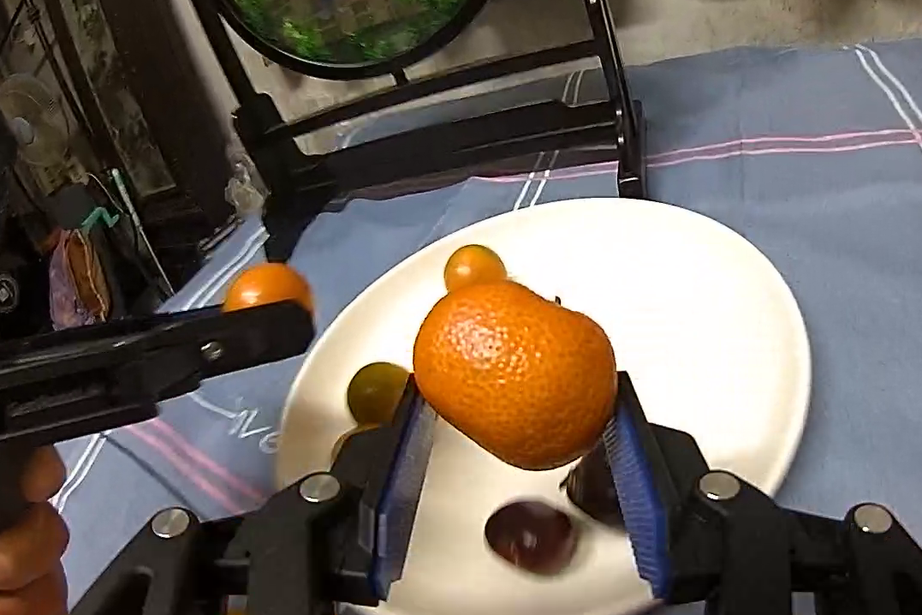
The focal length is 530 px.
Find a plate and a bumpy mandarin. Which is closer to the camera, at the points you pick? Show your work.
Plate: pixel (701, 295), depth ~ 24.9 cm
Bumpy mandarin: pixel (514, 373), depth ~ 9.7 cm
Compare the depths: 9.7 < 24.9
Answer: bumpy mandarin
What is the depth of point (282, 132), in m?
0.459
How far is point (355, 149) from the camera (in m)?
0.464
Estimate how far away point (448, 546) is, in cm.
19.4
